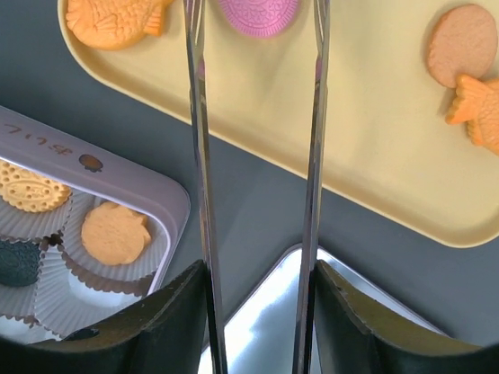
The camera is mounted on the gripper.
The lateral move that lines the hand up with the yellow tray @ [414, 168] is 10.1 centimetres right.
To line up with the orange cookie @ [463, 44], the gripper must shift right.
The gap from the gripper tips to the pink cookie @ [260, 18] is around 13.7 centimetres.
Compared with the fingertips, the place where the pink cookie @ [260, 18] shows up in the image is higher.
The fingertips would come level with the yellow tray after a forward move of 9.6 centimetres.
